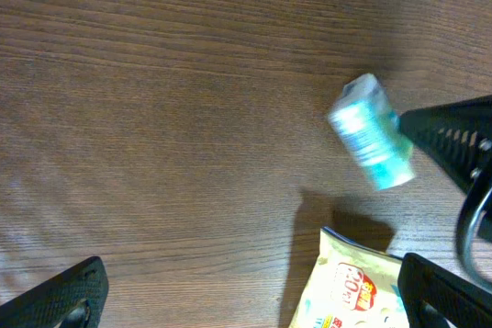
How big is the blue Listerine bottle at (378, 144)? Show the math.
Physical span ~ 8.8 cm
Edge pixels: (345, 86), (401, 183)
Span in the image = sqrt((401 - 345)**2 + (183 - 86)**2) = 112 px
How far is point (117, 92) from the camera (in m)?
0.216
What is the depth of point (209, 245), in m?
0.257
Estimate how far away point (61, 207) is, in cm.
22.8
